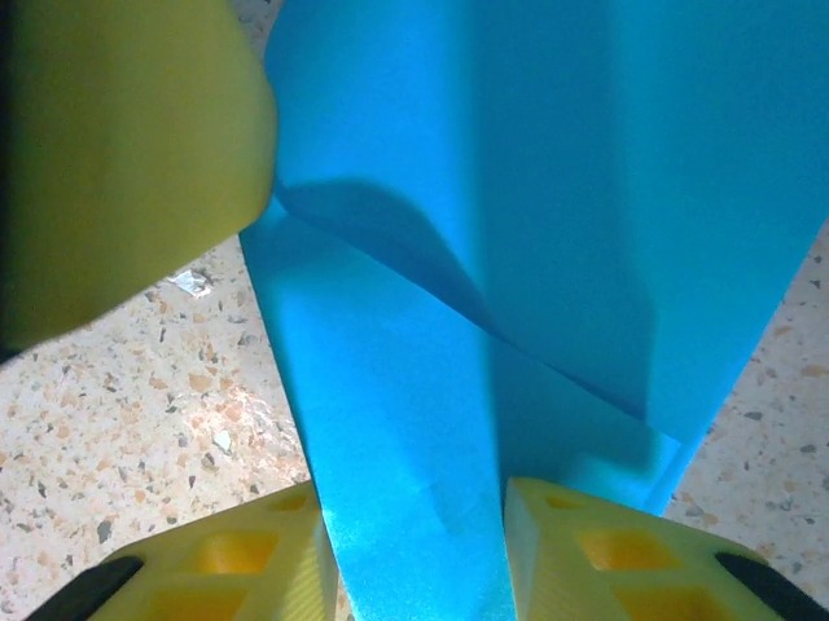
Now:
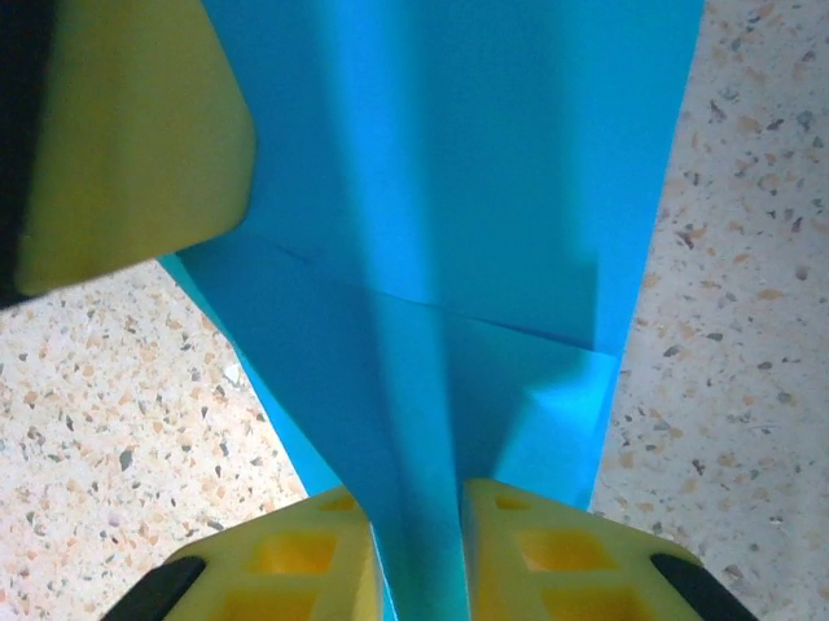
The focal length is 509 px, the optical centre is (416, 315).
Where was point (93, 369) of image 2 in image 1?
[69, 430]
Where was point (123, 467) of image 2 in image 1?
[101, 539]
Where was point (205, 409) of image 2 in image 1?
[192, 478]
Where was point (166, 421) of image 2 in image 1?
[149, 489]
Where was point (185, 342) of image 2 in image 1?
[171, 403]
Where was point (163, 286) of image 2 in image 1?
[147, 341]
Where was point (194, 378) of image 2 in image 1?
[181, 444]
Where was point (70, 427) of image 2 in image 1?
[42, 493]
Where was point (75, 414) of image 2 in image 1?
[48, 479]
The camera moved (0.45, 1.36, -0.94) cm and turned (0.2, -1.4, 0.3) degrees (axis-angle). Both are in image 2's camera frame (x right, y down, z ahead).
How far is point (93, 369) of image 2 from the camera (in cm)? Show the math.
Same point in image 1: (69, 430)
Lens distortion: small
Without the rotation = (69, 430) rotated by (-0.2, 1.4, -0.3) degrees = (87, 432)
Shift in y = 432 − 369 = 63 px
Pixels from centre = 432 − 315 = 117 px
Depth = (focal length × move down − pixels from centre × move ahead) / shift = (509 × 1.36 − 117 × (-0.94)) / 63 = (692.24 − (-109.98)) / 63 = 802.22 / 63 = 12.7 cm
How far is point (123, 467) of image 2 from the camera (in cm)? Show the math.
Same point in image 1: (101, 539)
Lens distortion: small
Without the rotation = (101, 539) rotated by (-0.2, 1.4, -0.3) degrees = (119, 539)
Shift in y = 539 − 467 = 72 px
Pixels from centre = 539 − 315 = 224 px
Depth = (focal length × move down − pixels from centre × move ahead) / shift = (509 × 1.36 − 224 × (-0.94)) / 72 = (692.24 − (-210.56)) / 72 = 902.8 / 72 = 12.5 cm
